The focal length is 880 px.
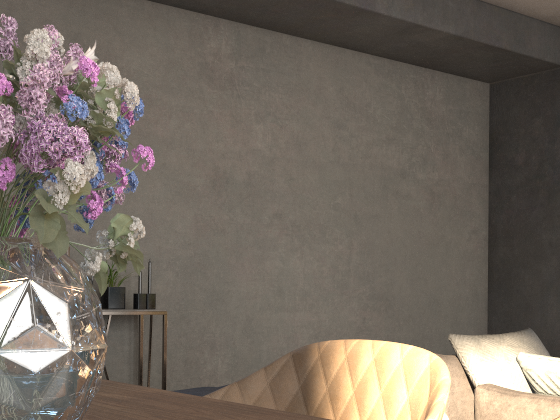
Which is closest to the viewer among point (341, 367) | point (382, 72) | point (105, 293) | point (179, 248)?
point (341, 367)

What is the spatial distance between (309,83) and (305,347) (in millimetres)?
4940

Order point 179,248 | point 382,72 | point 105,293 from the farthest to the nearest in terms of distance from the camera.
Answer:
point 382,72 > point 179,248 > point 105,293

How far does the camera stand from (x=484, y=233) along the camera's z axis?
7.61 m

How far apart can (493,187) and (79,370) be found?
7179 mm

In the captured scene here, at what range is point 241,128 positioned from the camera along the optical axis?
6048mm

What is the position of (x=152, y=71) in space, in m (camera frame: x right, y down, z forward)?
(-0.81, -0.87, 5.64)

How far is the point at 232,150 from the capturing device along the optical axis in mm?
5986

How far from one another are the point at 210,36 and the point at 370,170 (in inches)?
65.4

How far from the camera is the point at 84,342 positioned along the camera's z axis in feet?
2.48

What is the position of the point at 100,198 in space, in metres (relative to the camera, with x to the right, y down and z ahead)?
(-0.17, -0.01, 0.83)

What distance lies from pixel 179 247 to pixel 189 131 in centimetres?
76

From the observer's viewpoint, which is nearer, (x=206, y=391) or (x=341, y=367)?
(x=341, y=367)

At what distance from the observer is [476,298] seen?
7.49m

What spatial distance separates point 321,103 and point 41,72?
588 cm

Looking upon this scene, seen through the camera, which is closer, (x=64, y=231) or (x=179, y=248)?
(x=64, y=231)

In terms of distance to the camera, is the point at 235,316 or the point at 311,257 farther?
the point at 311,257

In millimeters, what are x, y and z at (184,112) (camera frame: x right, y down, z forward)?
(-619, -626, 5765)

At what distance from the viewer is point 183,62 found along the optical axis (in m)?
5.79

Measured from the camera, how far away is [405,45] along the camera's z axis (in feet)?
21.7

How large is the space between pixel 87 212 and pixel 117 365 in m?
4.61

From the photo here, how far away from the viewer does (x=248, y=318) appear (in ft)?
19.6

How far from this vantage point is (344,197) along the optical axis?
21.7 ft
